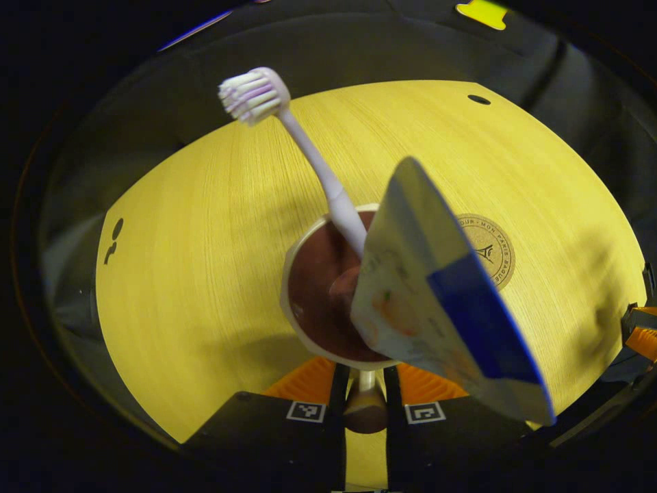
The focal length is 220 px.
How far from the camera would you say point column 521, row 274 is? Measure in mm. 167
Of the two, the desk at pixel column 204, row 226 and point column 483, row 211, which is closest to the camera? point column 483, row 211
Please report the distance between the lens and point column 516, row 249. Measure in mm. 177
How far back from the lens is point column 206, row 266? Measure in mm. 232
